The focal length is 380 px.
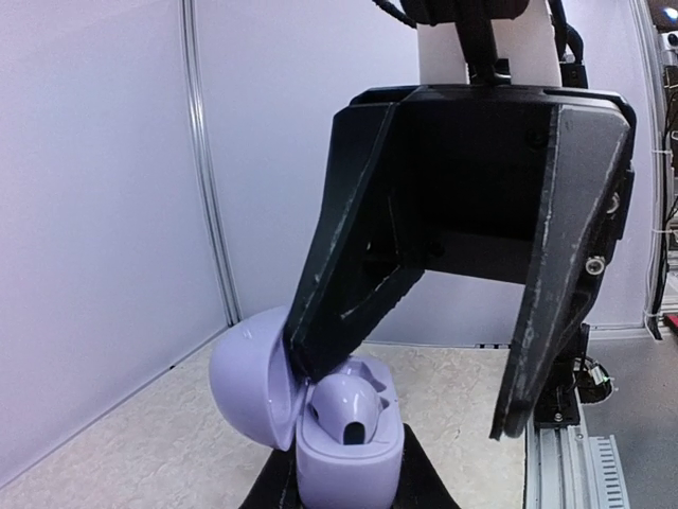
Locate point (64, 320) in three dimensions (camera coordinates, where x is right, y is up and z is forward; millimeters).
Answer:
(-507, -119, 550)

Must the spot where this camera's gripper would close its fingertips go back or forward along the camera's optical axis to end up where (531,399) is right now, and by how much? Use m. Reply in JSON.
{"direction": "back", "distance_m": 0.039}

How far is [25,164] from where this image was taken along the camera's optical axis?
1.558 ft

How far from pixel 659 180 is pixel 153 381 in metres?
1.113

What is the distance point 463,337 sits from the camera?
0.765m

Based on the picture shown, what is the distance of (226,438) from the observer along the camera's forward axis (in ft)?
1.694

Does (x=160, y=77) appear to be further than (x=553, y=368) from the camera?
Yes

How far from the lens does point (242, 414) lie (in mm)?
64

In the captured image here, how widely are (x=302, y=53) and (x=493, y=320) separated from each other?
2.302 feet

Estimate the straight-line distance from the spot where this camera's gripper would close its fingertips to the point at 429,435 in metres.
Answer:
0.453

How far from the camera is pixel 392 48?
66.1 centimetres

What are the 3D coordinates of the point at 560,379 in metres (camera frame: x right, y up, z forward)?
(0.334, -0.187, 0.478)

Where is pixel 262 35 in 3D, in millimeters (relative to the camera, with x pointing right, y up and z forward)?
(-181, 510, 753)

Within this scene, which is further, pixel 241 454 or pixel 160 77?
pixel 160 77

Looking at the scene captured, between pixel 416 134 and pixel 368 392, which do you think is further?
pixel 416 134

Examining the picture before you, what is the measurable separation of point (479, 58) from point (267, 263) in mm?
852

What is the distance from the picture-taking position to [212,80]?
32.80 inches

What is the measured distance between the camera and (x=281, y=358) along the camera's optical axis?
0.241ft

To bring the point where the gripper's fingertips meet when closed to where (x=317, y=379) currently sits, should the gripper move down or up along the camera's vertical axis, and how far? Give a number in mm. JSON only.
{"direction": "up", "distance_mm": 23}

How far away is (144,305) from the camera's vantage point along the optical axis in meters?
0.733

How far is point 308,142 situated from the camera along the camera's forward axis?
787mm

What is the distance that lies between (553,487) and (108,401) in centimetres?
77.5

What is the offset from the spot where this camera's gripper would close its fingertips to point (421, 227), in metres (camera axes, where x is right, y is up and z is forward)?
(0.025, 0.060, 0.024)

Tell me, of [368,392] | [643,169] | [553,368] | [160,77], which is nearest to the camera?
[368,392]

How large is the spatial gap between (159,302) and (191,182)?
305 millimetres

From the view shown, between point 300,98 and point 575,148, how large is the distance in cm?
77.6

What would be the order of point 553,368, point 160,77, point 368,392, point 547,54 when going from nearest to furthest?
point 368,392, point 547,54, point 553,368, point 160,77
